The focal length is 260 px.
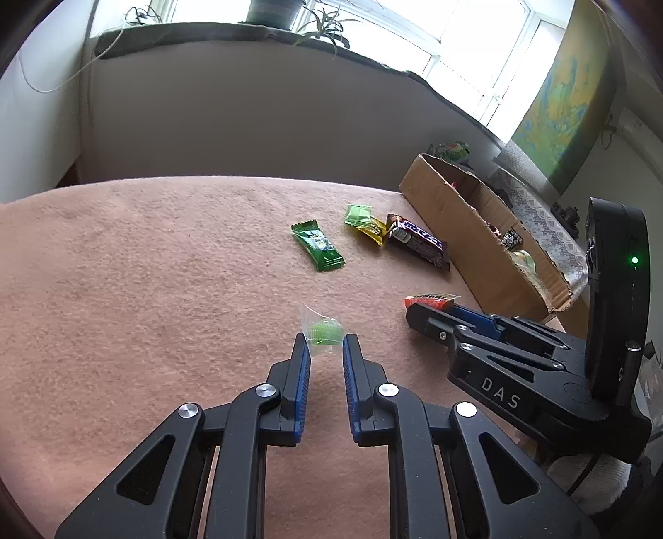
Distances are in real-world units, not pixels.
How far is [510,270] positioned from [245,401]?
9.10 inches

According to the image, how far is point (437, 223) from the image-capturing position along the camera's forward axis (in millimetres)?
276

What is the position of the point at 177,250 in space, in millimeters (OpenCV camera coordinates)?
(-103, -18, 154)

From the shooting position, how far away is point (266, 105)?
52.0 centimetres

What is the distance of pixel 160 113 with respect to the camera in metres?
0.42

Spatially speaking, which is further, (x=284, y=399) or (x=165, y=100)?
(x=165, y=100)

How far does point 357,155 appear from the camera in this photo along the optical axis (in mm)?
748

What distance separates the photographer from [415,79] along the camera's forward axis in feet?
1.87

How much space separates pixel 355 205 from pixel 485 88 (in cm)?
216.9

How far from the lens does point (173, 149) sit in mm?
505

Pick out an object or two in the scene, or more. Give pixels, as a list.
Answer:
- clear-wrapped green candy (323, 332)

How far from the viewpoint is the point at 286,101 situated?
0.53 meters

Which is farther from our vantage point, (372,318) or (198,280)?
(372,318)

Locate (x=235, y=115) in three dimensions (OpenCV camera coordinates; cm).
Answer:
(-22.5, -39.5, 50.9)

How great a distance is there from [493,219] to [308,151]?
0.54 m

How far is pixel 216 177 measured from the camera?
0.730ft

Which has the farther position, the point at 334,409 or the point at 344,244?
the point at 344,244

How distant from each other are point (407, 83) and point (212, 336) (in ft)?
2.67
